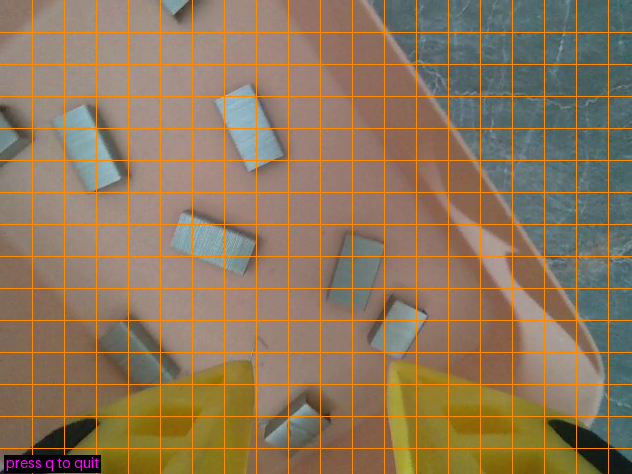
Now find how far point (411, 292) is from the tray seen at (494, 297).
about 2.6 cm
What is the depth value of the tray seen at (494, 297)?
about 12.3 cm
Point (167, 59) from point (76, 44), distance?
about 2.8 cm
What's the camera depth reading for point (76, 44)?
about 11.5 cm
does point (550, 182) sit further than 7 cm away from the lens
yes
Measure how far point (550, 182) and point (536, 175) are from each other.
about 0.5 cm
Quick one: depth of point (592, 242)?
about 12.4 cm
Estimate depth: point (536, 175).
about 12.0 cm
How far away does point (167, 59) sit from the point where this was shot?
about 11.5 cm
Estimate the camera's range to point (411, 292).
about 12.7 cm
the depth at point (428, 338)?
about 13.0 cm
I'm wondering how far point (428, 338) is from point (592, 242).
about 6.1 cm
